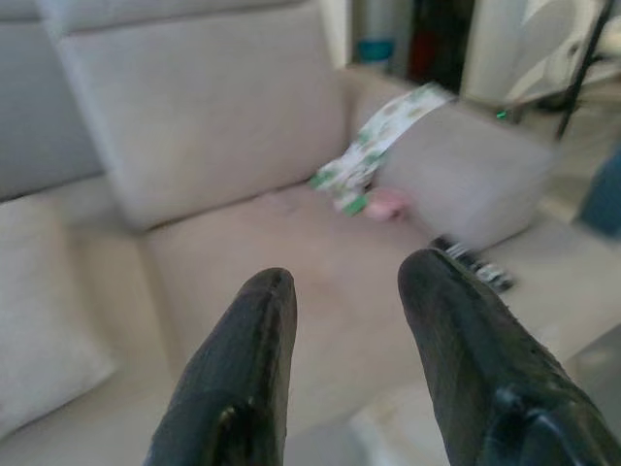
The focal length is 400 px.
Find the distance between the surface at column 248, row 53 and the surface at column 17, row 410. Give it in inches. 30.2
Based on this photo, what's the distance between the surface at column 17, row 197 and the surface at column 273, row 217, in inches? 29.3
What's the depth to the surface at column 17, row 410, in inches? 17.6
